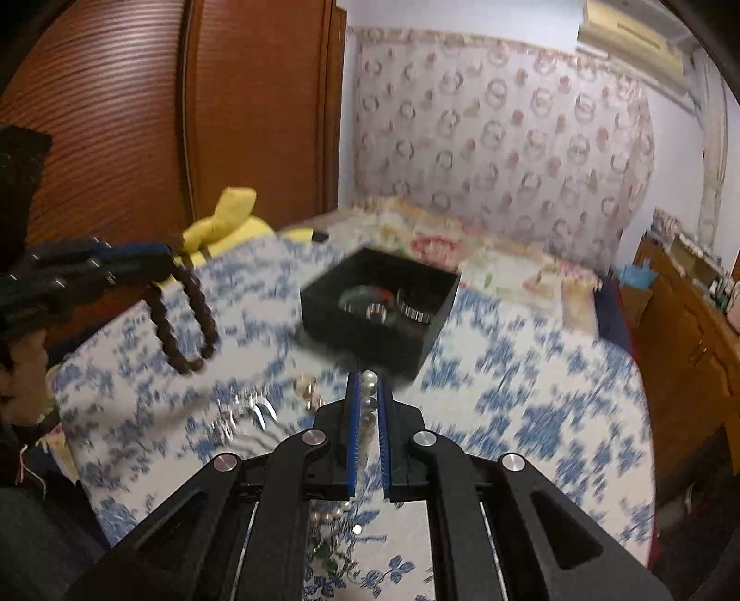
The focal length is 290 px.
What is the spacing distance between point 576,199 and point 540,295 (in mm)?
1204

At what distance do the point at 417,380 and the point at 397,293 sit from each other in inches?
5.20

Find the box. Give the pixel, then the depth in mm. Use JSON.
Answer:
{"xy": [379, 305], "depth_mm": 342}

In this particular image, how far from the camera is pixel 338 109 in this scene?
176.6 centimetres

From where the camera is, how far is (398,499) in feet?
0.221

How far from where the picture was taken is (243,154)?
870 mm

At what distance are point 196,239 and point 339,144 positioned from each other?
6.055 ft

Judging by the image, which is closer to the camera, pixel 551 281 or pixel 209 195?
pixel 209 195

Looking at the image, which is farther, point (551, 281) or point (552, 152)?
point (552, 152)

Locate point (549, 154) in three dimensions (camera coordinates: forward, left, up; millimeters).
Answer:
(1422, -1223, 1071)

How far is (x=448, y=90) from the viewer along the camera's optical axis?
4.938 feet

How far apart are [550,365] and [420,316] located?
16.5cm

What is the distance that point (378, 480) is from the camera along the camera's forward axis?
0.599ft

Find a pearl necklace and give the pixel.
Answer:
(369, 386)

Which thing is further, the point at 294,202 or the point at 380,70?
the point at 380,70

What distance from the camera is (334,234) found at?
1.096 m

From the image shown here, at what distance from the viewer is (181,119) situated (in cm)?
59.2

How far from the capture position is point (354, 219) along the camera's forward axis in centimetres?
125.9

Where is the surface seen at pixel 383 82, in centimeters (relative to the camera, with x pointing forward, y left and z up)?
(165.5, -11.5, 175.7)
